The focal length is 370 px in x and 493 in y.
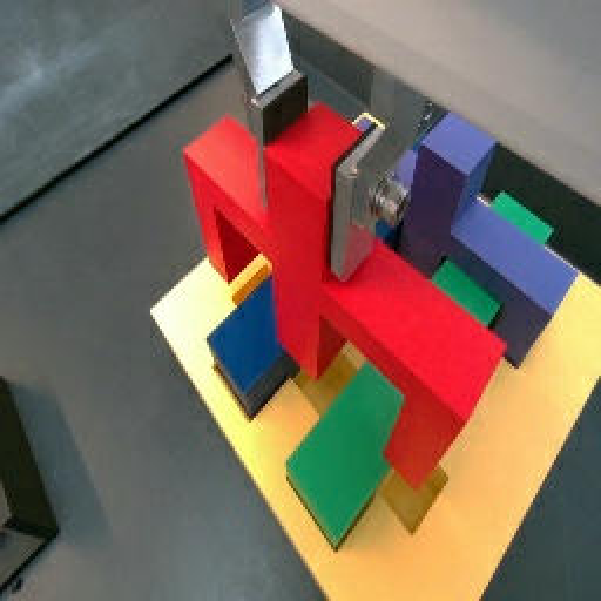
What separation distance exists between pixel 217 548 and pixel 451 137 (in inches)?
9.49

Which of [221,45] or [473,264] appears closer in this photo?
[473,264]

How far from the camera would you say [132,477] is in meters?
0.266

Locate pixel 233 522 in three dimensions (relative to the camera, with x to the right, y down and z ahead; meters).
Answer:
(-0.041, 0.114, 0.249)

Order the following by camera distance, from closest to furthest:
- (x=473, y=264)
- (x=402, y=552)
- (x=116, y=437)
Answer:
(x=402, y=552) → (x=473, y=264) → (x=116, y=437)

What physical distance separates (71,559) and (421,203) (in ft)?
0.954

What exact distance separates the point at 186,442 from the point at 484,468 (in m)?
0.200

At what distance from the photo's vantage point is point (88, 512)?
0.846 feet

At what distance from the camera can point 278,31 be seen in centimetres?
12.5

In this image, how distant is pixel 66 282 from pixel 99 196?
85 millimetres

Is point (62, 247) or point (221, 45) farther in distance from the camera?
point (221, 45)

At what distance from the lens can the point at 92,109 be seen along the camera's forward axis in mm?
409

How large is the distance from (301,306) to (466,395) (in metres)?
0.073

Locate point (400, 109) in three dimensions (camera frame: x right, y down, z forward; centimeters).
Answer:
(2.8, -3.8, 9.6)

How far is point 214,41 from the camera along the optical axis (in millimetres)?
462

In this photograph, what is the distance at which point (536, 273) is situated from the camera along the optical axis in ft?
0.662

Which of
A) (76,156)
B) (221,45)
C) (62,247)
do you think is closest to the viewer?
(62,247)

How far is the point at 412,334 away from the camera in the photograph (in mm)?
135

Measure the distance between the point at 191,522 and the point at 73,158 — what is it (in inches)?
12.88

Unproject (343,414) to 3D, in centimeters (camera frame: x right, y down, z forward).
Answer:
(2.6, 4.5, 19.1)

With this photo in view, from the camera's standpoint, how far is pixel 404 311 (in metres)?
0.139

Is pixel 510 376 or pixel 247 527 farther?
pixel 247 527

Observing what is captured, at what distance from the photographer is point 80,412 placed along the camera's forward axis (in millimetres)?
290
